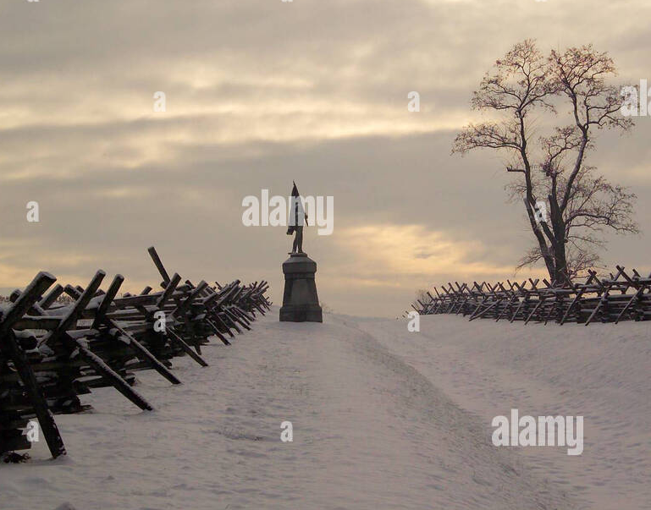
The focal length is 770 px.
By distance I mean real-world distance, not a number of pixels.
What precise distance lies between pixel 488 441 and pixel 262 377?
4.04 metres

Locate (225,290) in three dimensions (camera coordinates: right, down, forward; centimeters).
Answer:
(-296, 106, 2267)

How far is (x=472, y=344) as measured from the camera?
30.9m

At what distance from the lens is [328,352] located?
18.8 m

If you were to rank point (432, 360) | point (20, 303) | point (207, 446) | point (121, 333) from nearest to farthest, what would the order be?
point (20, 303) → point (207, 446) → point (121, 333) → point (432, 360)

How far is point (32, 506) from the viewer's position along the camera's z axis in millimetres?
5926

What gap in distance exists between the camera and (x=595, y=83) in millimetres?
36854

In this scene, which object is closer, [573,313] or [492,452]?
[492,452]

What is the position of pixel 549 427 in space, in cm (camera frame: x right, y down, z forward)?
(416, 321, 1457)

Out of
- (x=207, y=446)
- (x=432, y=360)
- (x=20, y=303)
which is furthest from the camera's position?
(x=432, y=360)

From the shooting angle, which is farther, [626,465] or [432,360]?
[432,360]

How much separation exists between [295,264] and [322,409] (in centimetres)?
1756

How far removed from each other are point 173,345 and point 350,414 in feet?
17.0

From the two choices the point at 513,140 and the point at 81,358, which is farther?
the point at 513,140

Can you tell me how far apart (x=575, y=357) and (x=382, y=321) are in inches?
1148

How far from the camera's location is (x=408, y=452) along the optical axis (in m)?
8.89

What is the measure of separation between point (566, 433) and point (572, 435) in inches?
5.0

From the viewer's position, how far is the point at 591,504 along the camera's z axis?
10.1 metres

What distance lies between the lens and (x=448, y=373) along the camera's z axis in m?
22.4

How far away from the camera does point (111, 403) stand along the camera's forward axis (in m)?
10.7

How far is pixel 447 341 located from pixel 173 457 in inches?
1083

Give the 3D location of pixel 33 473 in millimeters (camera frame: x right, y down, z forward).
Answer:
(-2598, 1944, 6744)

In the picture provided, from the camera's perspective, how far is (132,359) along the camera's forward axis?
48.3 feet
